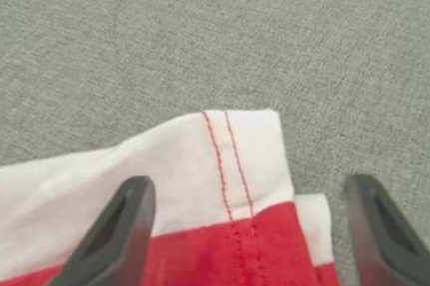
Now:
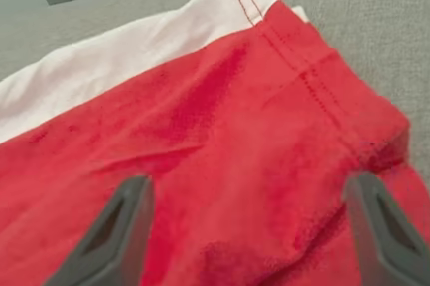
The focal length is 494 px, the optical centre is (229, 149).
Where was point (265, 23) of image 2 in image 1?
[187, 263]
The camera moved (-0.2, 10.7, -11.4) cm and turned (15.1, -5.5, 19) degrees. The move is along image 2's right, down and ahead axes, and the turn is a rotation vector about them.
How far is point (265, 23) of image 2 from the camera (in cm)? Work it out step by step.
Match in image 1: (187, 263)
Lens distortion: small
Corrected for the turn = (187, 263) rotated by (-15.1, 5.5, -19) degrees = (299, 411)
Parallax in y = 411 - 23 = 388 px
Pixels from centre = 411 - 149 = 262 px
Depth = (focal length · move down - pixels from centre · move ahead) / parallax = (494 · 10.7 - 262 · (-11.4)) / 388 = (5285.8 - (-2986.8)) / 388 = 8272.6 / 388 = 21.3 cm
